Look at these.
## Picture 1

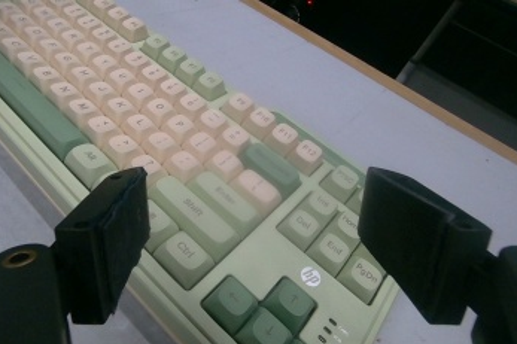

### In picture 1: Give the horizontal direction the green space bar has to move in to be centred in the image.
Right.

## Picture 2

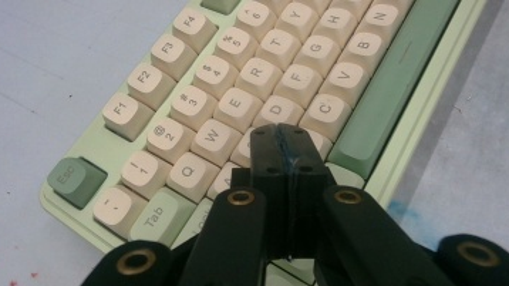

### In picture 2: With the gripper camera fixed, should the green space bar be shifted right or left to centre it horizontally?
Left.

